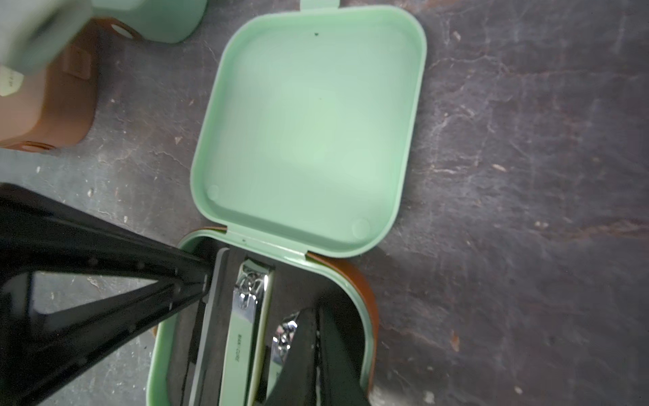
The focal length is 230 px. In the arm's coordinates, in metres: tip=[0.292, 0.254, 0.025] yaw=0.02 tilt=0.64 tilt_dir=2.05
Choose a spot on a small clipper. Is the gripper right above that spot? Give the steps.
Small clipper: pixel (282, 337)
Spot straight below the gripper: (331, 311)
Offset right in the image: about -0.006 m
Offset up in the image: about 0.005 m (as if seen from straight overhead; perspective puts the point's pixel below the landing spot)
Image right, in the arm's axes = (cos(yaw), sin(yaw)) = (cos(0.02), sin(0.02)) = (1.000, 0.020)
Image up, in the arm's axes = (-sin(yaw), cos(yaw)) = (-0.020, 1.000)
Move = offset right * image right + offset up * image up = -0.006 * (1.000, 0.020) + 0.005 * (-0.020, 1.000) = (-0.006, 0.005) m
New position = tip + move = (0.292, 0.254) + (-0.006, 0.005) = (0.286, 0.259) m
Length of the move = sqrt((-0.006)^2 + 0.005^2) = 0.008 m
Lined up (within 0.02 m)? 0.008 < 0.02, so yes
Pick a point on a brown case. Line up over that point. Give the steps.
Brown case: pixel (52, 106)
Spot straight below the gripper: (331, 311)
Offset right in the image: about -0.199 m
Offset up in the image: about 0.117 m
Image right, in the arm's axes = (cos(yaw), sin(yaw)) = (cos(0.02), sin(0.02)) = (1.000, 0.020)
Image up, in the arm's axes = (-sin(yaw), cos(yaw)) = (-0.020, 1.000)
Move = offset right * image right + offset up * image up = -0.199 * (1.000, 0.020) + 0.117 * (-0.020, 1.000) = (-0.201, 0.113) m
New position = tip + move = (0.292, 0.254) + (-0.201, 0.113) = (0.091, 0.367) m
Length of the move = sqrt((-0.201)^2 + 0.113^2) = 0.231 m
Lined up already (within 0.02 m)? 0.231 >= 0.02, so no
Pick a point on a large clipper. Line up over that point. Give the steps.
Large clipper: pixel (246, 326)
Spot straight below the gripper: (331, 311)
Offset right in the image: about -0.038 m
Offset up in the image: about -0.005 m
Image right, in the arm's axes = (cos(yaw), sin(yaw)) = (cos(0.02), sin(0.02)) = (1.000, 0.020)
Image up, in the arm's axes = (-sin(yaw), cos(yaw)) = (-0.020, 1.000)
Move = offset right * image right + offset up * image up = -0.038 * (1.000, 0.020) + (-0.005) * (-0.020, 1.000) = (-0.038, -0.006) m
New position = tip + move = (0.292, 0.254) + (-0.038, -0.006) = (0.254, 0.248) m
Length of the move = sqrt((-0.038)^2 + (-0.006)^2) = 0.038 m
Lined up already (within 0.02 m)? 0.038 >= 0.02, so no
